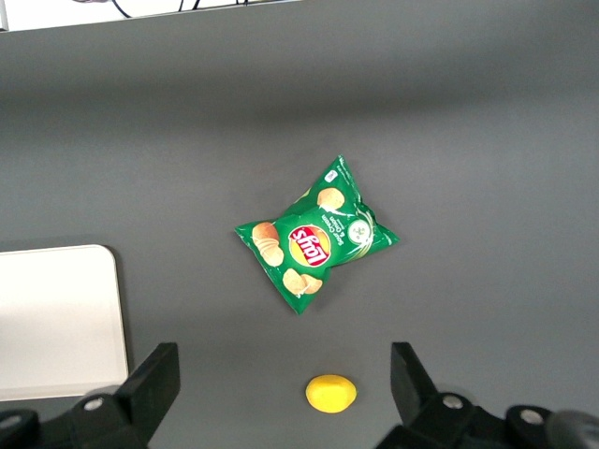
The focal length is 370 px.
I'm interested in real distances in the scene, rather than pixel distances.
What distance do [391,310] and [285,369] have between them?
0.652 feet

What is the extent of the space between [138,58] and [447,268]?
1.911 feet

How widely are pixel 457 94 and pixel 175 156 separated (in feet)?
1.458

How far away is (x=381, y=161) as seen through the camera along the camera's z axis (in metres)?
0.573

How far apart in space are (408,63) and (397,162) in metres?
0.148

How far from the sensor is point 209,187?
58.9 centimetres

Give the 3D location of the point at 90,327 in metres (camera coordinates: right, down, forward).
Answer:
(-0.356, 0.176, 0.620)

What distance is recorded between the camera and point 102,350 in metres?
0.622

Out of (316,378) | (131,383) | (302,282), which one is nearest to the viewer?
(131,383)

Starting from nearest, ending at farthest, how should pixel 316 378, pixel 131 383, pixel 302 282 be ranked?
pixel 131 383
pixel 302 282
pixel 316 378

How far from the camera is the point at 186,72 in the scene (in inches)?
22.71

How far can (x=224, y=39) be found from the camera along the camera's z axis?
571 millimetres

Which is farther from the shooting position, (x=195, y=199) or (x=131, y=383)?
(x=195, y=199)

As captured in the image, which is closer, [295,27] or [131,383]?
[131,383]

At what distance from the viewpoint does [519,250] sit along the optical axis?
578 mm

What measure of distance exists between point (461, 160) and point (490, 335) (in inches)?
11.04

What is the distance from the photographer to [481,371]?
1.961ft

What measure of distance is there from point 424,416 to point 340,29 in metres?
0.576

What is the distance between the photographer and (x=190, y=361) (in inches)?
24.35

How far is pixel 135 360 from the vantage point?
630 mm

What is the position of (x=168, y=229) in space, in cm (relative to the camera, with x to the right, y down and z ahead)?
(-21.9, 1.3, 59.8)

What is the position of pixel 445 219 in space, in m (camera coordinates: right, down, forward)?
(0.218, -0.004, 0.576)
